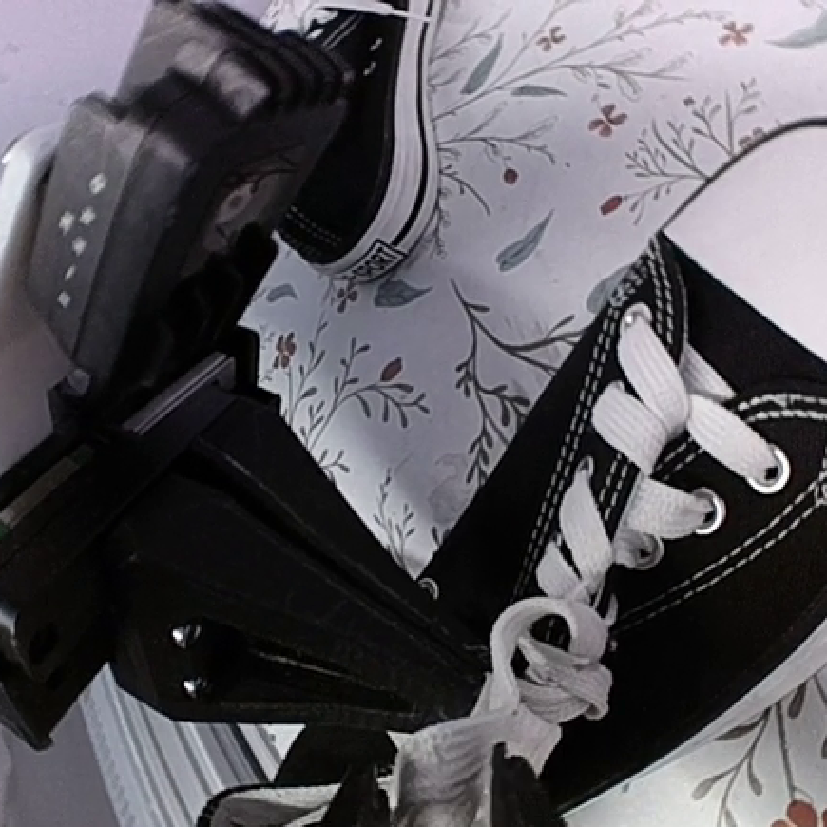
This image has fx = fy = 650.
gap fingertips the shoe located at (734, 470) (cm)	7.6
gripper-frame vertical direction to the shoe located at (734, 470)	up
